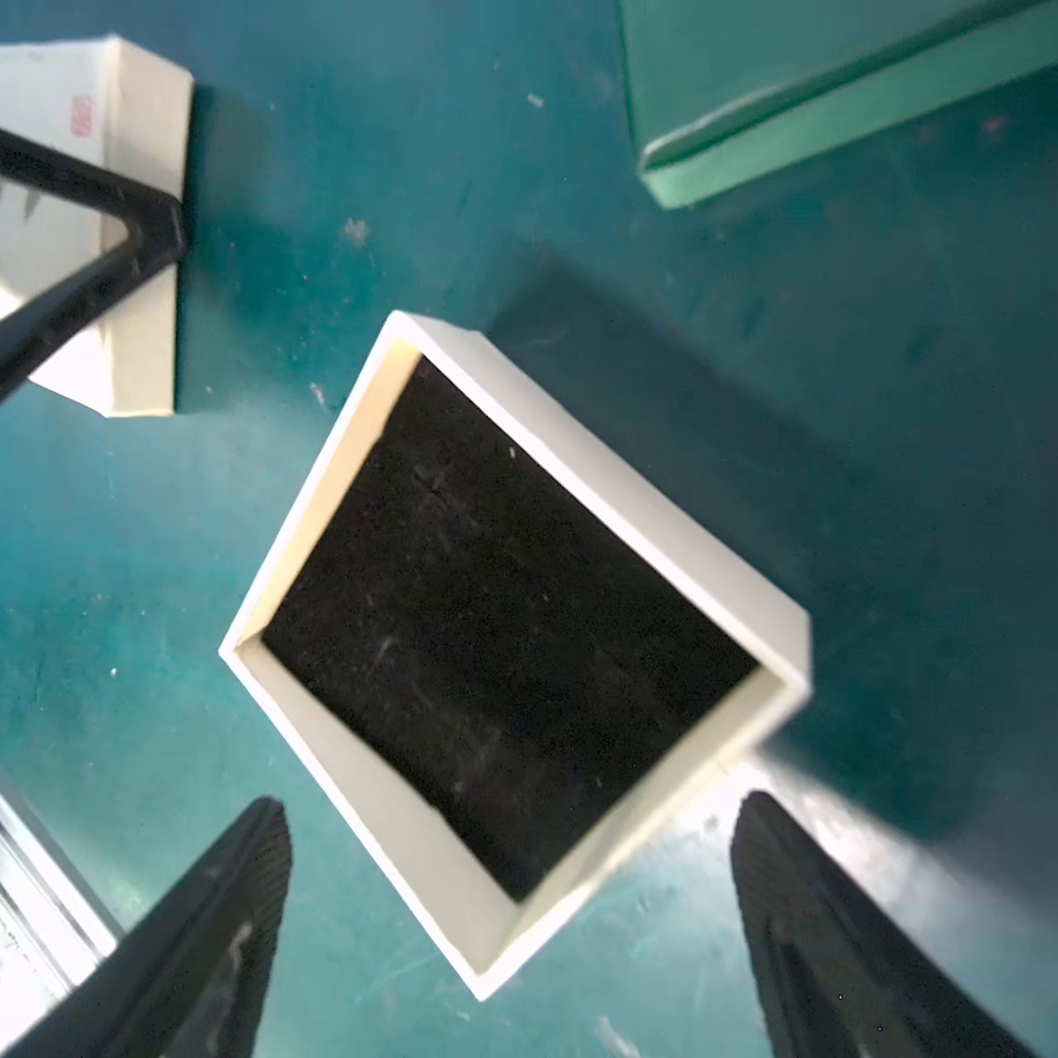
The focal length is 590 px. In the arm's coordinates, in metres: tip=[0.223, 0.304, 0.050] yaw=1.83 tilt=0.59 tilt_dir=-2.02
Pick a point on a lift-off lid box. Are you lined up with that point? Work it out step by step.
Lift-off lid box: pixel (659, 540)
Spot straight below the gripper: (562, 766)
Gap right in the picture ≈ 0.020 m
Gap up in the picture ≈ 0.045 m
Picture right, in the arm's axes = (cos(yaw), sin(yaw)) = (cos(1.83), sin(1.83)) = (-0.256, 0.967)
Picture up, in the arm's axes = (-sin(yaw), cos(yaw)) = (-0.967, -0.256)
Move = gap right * picture right + gap up * picture up = 0.020 * (-0.256, 0.967) + 0.045 * (-0.967, -0.256) = (-0.049, 0.008) m
New position = tip + move = (0.223, 0.304) + (-0.049, 0.008) = (0.174, 0.312) m
Distance to move = sqrt((-0.049)^2 + 0.008^2) = 0.050 m
Lined up (within 0.02 m)? 0.050 >= 0.02, so no
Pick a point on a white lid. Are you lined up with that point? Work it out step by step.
White lid: pixel (145, 345)
Spot straight below the gripper: (562, 766)
Gap right in the picture ≈ -0.128 m
Gap up in the picture ≈ 0.087 m
Picture right, in the arm's axes = (cos(yaw), sin(yaw)) = (cos(1.83), sin(1.83)) = (-0.256, 0.967)
Picture up, in the arm's axes = (-sin(yaw), cos(yaw)) = (-0.967, -0.256)
Move = gap right * picture right + gap up * picture up = -0.128 * (-0.256, 0.967) + 0.087 * (-0.967, -0.256) = (-0.051, -0.146) m
New position = tip + move = (0.223, 0.304) + (-0.051, -0.146) = (0.172, 0.158) m
Distance to move = sqrt((-0.051)^2 + (-0.146)^2) = 0.155 m
Lined up (within 0.02 m)? 0.155 >= 0.02, so no
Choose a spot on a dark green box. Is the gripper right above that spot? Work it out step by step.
Dark green box: pixel (842, 82)
Spot straight below the gripper: (562, 766)
Gap right in the picture ≈ 0.043 m
Gap up in the picture ≈ 0.100 m
Picture right, in the arm's axes = (cos(yaw), sin(yaw)) = (cos(1.83), sin(1.83)) = (-0.256, 0.967)
Picture up, in the arm's axes = (-sin(yaw), cos(yaw)) = (-0.967, -0.256)
Move = gap right * picture right + gap up * picture up = 0.043 * (-0.256, 0.967) + 0.100 * (-0.967, -0.256) = (-0.108, 0.016) m
New position = tip + move = (0.223, 0.304) + (-0.108, 0.016) = (0.115, 0.320) m
Distance to move = sqrt((-0.108)^2 + 0.016^2) = 0.109 m
Lined up (within 0.02 m)? 0.109 >= 0.02, so no
